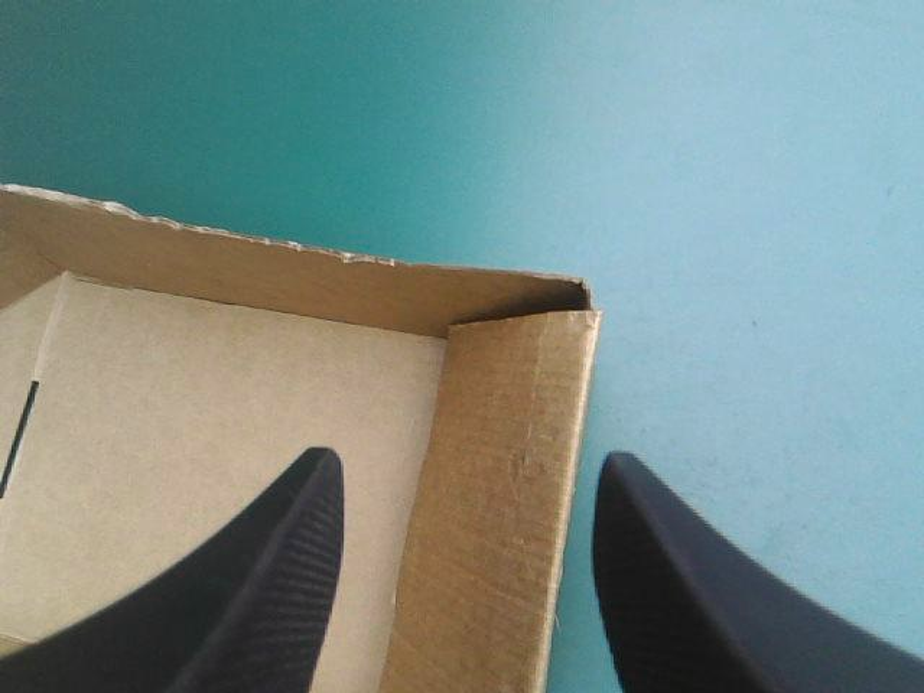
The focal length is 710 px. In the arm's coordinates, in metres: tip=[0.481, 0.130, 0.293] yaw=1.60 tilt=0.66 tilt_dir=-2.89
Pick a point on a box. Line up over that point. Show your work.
Box: pixel (178, 357)
Spot straight below the gripper: (519, 508)
Gap right in the image: about -0.172 m
Gap up in the image: about 0.069 m
Image right, in the arm's axes = (cos(yaw), sin(yaw)) = (cos(1.60), sin(1.60)) = (-0.029, 1.000)
Image up, in the arm's axes = (-sin(yaw), cos(yaw)) = (-1.000, -0.029)
Move = gap right * image right + gap up * image up = -0.172 * (-0.029, 1.000) + 0.069 * (-1.000, -0.029) = (-0.064, -0.174) m
New position = tip + move = (0.481, 0.130) + (-0.064, -0.174) = (0.417, -0.044) m
Length of the move = sqrt((-0.064)^2 + (-0.174)^2) = 0.185 m
Lined up before moving (within 0.02 m)? 0.185 >= 0.02, so no
